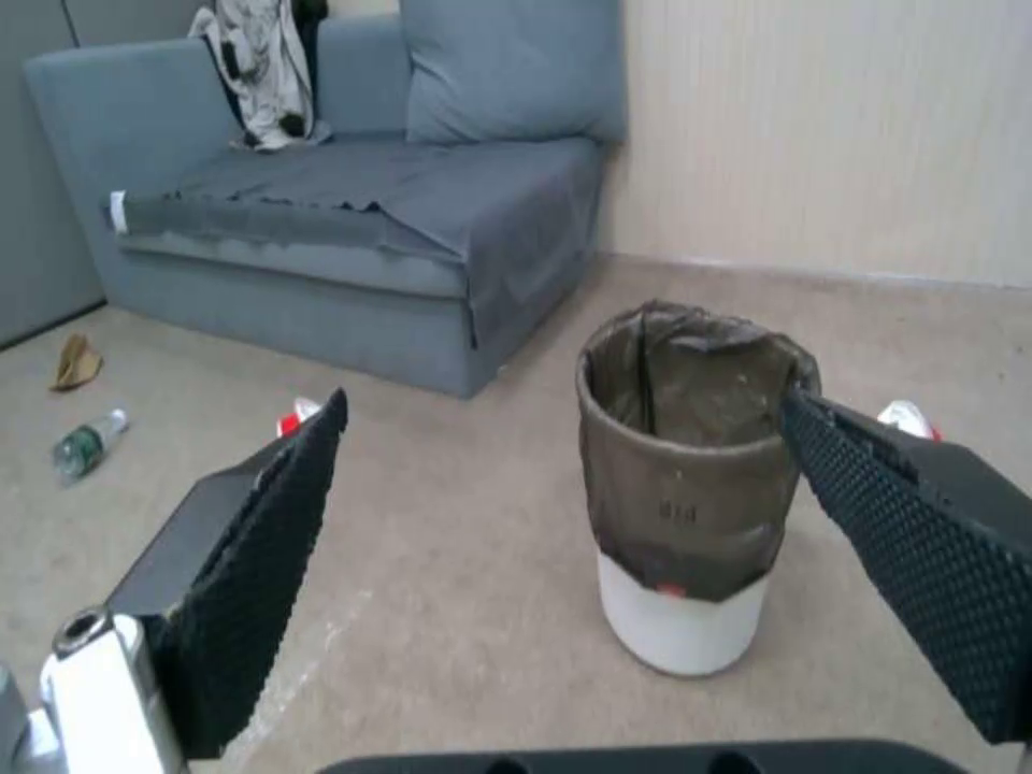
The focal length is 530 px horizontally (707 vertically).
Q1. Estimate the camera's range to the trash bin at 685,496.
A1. 51.8 centimeters.

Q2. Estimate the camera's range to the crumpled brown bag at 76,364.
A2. 130.1 centimeters.

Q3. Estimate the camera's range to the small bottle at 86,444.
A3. 98.4 centimeters.

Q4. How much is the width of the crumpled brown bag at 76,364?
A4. 9.3 centimeters.

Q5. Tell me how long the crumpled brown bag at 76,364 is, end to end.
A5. 13.2 centimeters.

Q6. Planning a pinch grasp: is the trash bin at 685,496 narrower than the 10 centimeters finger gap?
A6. No.

